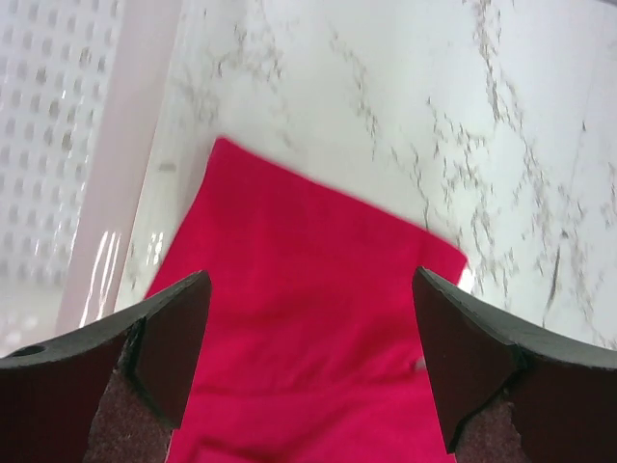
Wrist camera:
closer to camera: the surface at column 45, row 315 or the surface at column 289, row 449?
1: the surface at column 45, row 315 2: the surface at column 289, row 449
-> 1
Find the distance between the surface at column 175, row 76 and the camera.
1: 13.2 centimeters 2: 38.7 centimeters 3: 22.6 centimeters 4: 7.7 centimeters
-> 3
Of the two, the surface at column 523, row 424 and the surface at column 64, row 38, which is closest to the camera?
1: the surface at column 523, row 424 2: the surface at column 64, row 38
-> 1
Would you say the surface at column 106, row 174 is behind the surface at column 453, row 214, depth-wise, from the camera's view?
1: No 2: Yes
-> 1
